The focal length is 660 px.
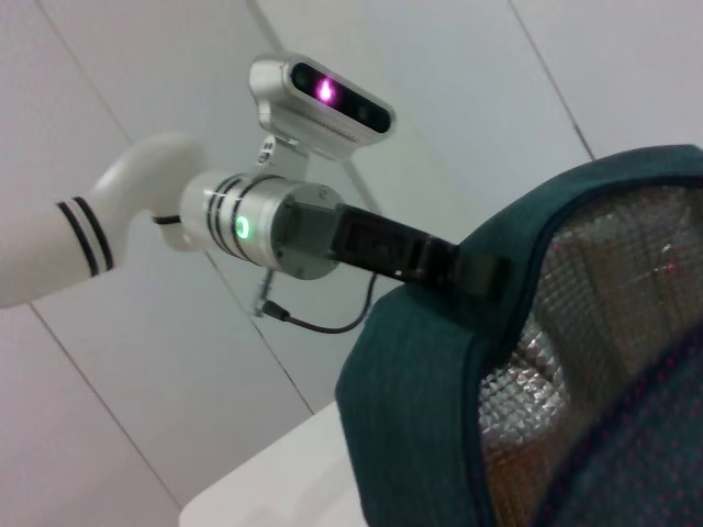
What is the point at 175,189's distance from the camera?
1.485ft

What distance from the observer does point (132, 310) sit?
146.4cm

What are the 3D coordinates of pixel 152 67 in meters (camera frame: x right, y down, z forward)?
(-0.434, -0.417, 1.407)

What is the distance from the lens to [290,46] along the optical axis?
4.351 feet

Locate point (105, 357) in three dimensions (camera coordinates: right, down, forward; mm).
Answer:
(-554, 200, 1467)

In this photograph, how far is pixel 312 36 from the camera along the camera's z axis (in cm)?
118.7

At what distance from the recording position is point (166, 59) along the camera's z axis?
140.6cm

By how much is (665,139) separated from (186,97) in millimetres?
1071

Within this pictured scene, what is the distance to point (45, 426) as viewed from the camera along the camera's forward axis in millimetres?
1462

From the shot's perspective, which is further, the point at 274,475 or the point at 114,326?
the point at 114,326

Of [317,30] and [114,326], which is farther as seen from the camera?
[114,326]

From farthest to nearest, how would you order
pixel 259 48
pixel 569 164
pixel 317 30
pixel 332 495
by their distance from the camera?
pixel 259 48 → pixel 317 30 → pixel 569 164 → pixel 332 495

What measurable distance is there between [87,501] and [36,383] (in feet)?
0.933

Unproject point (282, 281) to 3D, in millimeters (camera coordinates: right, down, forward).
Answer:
(-170, 35, 1481)

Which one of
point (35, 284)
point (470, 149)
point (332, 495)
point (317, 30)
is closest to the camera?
point (35, 284)

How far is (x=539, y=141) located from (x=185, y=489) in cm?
116.2

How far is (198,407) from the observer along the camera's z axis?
1501mm

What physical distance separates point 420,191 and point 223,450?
0.779 metres

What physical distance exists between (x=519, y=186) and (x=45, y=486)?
123.2 cm

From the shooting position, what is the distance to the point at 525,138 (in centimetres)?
78.0

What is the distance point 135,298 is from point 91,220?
1.077 meters

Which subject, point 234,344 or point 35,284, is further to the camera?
point 234,344

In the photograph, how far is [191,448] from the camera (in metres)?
1.508
